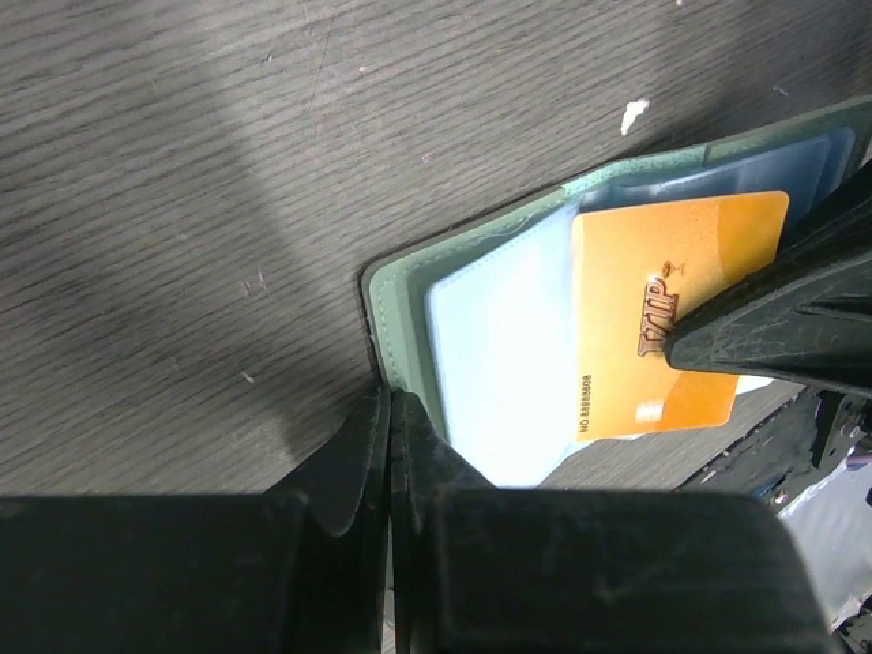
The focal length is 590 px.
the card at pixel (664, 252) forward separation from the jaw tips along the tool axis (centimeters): 3.6
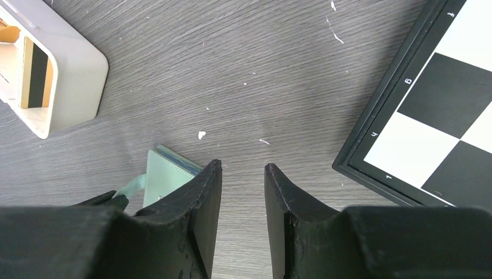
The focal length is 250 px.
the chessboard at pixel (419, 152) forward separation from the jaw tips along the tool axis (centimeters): 0.6
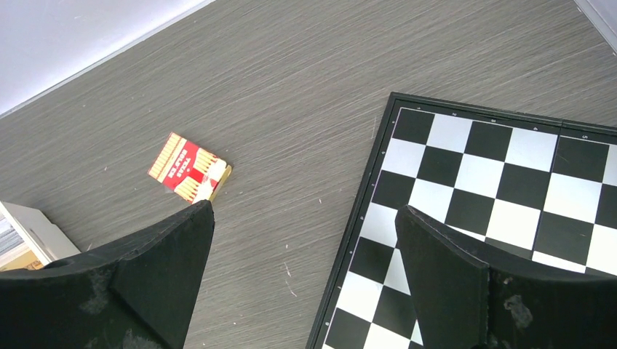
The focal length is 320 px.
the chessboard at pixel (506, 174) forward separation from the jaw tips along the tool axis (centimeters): 10.0
